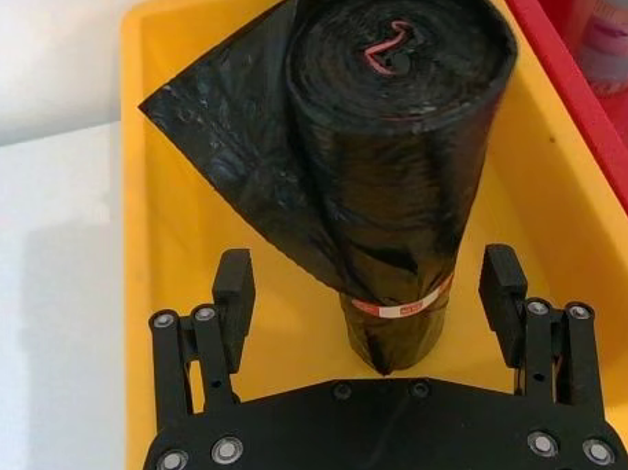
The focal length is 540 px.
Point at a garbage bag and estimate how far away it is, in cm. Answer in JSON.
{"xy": [334, 120], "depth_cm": 10.2}
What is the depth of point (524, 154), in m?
0.245
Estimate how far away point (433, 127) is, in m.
0.097
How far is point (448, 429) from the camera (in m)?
0.105
